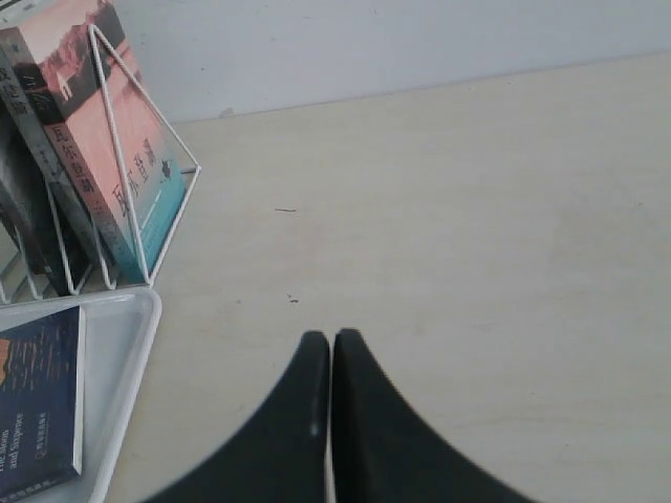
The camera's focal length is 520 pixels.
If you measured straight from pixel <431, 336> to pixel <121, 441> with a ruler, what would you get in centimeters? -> 20.0 cm.
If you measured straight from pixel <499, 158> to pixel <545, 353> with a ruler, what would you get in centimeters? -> 23.1 cm.
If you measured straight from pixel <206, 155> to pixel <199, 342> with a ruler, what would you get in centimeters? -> 29.5 cm.
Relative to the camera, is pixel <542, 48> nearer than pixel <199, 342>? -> No.
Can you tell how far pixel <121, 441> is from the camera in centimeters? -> 31.0 cm.
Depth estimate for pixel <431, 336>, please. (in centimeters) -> 33.8 cm.
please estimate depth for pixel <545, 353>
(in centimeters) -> 31.2 cm.
